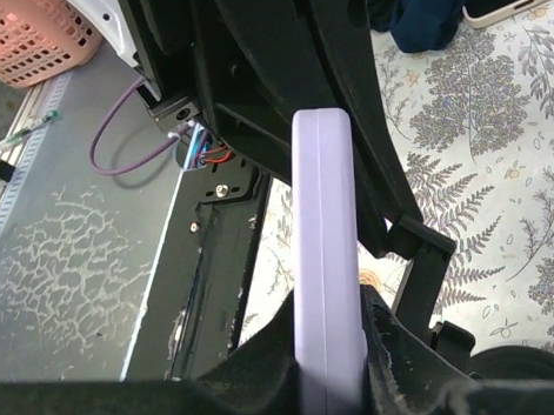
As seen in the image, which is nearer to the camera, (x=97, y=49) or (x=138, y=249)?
(x=138, y=249)

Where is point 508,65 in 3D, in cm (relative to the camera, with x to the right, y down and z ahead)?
(21.1, -13.0, 44.6)

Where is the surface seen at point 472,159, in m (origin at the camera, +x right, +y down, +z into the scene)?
(0.167, -0.041, 0.420)

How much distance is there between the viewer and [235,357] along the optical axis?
3.58 inches

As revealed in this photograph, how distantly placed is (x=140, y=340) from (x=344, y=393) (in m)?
0.48

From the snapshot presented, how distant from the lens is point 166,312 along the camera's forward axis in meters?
0.53

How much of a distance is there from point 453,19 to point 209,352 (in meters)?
0.40

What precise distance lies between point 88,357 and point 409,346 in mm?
533

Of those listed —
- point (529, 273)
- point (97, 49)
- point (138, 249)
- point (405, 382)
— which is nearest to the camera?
point (405, 382)

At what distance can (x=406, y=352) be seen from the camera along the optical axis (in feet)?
0.29

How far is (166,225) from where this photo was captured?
1.945 feet

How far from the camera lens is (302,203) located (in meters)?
0.09

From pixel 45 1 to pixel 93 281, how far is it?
1.557ft

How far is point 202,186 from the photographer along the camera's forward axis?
583mm

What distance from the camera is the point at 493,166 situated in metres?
0.41

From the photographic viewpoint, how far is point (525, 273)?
0.35 m

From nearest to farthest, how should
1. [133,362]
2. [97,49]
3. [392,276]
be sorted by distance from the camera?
[392,276] → [133,362] → [97,49]

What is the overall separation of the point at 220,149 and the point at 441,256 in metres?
0.44

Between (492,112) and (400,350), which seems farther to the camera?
(492,112)

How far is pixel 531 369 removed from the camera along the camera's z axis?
1.028 ft

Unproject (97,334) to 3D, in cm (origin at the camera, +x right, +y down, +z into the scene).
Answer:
(-19.1, 13.8, 56.8)

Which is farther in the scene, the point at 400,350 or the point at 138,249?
the point at 138,249

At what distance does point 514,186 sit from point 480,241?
0.177 ft
